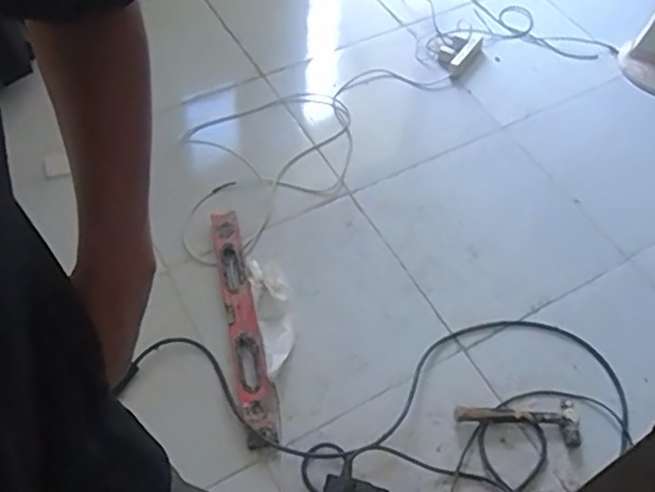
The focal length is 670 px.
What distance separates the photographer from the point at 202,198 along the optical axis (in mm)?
1674

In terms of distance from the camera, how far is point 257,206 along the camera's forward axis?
1699mm

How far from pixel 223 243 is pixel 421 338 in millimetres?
512

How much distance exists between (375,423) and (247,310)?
38.1 centimetres

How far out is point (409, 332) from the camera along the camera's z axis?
150.9cm

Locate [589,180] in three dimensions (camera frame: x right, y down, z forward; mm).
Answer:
(716, -181, 1842)

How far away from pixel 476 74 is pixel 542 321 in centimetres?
82.5

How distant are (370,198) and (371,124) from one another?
57.4 centimetres

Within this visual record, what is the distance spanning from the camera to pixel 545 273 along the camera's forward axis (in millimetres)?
1647

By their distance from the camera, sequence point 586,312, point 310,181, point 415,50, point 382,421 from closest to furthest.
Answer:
point 382,421
point 586,312
point 310,181
point 415,50

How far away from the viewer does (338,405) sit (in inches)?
55.17

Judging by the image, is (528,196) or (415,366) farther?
(528,196)

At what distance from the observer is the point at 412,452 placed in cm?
136.3

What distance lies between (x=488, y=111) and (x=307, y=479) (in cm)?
116.5

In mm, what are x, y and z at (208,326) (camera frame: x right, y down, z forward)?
(-265, 179, 1499)

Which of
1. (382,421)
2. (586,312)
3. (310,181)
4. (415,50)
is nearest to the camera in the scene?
(382,421)

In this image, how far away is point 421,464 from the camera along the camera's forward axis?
135.1cm

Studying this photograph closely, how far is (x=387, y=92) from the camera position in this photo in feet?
7.15

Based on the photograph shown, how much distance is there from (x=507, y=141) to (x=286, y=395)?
3.196ft

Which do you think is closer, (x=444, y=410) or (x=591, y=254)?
(x=444, y=410)

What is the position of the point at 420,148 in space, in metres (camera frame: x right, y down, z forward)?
(0.293, -0.307, 2.125)

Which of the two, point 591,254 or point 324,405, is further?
point 591,254

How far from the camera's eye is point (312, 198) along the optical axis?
68.56 inches
